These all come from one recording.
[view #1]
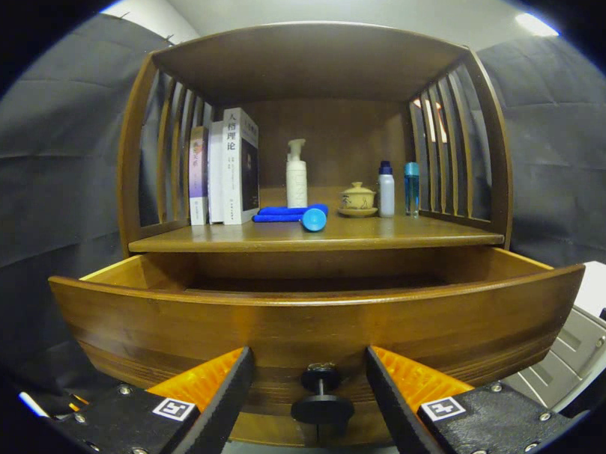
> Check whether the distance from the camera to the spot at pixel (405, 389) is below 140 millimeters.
yep
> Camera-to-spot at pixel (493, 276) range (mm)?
253 millimeters
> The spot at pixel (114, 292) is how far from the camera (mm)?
138 millimeters
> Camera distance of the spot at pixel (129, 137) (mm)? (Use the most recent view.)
265 millimeters
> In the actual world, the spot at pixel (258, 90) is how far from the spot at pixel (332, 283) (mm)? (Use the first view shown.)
554 millimeters
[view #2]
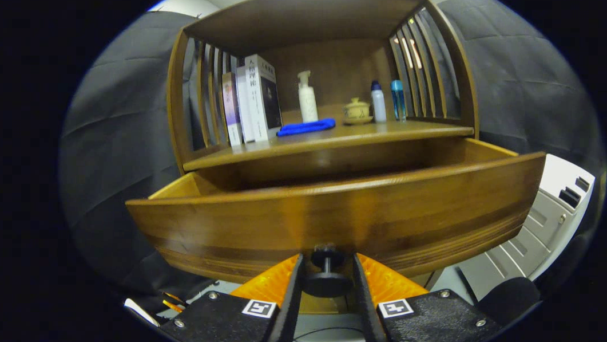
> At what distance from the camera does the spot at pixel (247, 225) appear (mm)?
147 millimeters
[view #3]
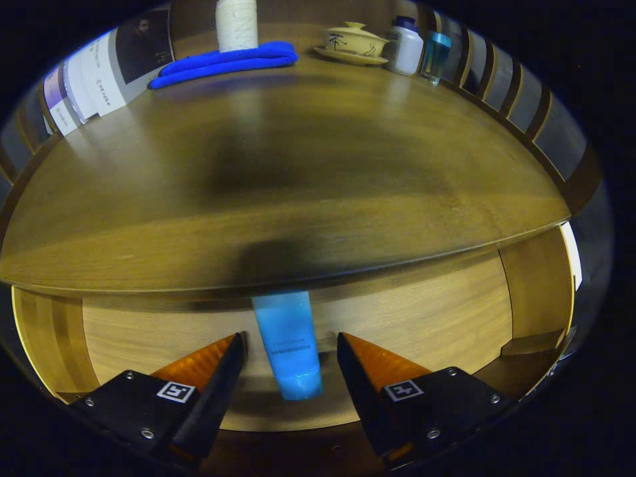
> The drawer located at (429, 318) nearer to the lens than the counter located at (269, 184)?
yep
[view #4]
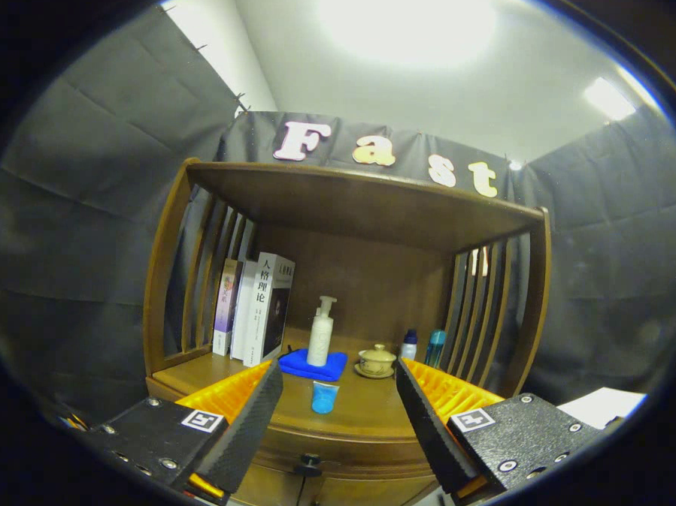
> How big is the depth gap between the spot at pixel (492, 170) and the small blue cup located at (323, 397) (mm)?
1146 millimeters
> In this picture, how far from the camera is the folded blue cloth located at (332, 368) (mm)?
462 millimeters
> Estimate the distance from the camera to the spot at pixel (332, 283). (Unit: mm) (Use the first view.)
438 millimeters
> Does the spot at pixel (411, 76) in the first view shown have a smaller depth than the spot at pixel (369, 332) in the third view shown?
nope
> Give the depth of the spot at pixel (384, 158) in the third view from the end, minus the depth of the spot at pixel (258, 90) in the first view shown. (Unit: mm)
-105 millimeters
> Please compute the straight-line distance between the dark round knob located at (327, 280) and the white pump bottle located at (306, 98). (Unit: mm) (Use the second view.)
488 millimeters
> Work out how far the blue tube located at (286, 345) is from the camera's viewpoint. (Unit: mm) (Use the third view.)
118 millimeters
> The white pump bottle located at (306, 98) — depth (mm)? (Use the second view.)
482 millimeters
